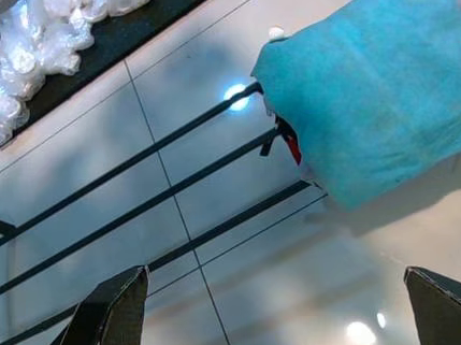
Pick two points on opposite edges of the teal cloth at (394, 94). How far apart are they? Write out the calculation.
True size ≈ 25.7 cm
Opposite edges: (347, 4), (431, 165)
Size in pixels = √((431 - 347)² + (165 - 4)²) = 182 px
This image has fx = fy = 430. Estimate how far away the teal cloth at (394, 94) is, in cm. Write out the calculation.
Distance from the camera = focal length × true size / size in pixels = 430 × 25.7 / 182 = 60.7 cm
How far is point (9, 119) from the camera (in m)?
1.119
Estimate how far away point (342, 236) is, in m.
0.716
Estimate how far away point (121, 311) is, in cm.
9.1
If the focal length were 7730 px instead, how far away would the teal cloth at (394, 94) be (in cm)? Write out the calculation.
Distance from the camera = focal length × true size / size in pixels = 7730 × 25.7 / 182 = 1091.5 cm
